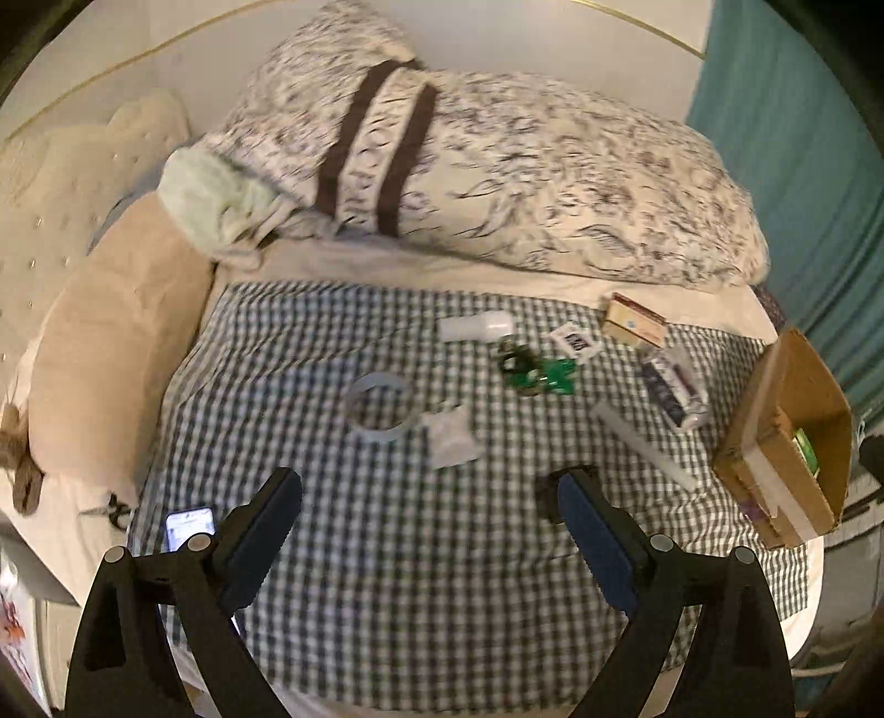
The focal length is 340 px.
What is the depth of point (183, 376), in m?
0.398
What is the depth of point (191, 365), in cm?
40.9
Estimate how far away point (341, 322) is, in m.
0.457
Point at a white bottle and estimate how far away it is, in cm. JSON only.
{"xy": [475, 326], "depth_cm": 44.3}
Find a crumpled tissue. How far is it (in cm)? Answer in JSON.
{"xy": [451, 439], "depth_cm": 37.9}
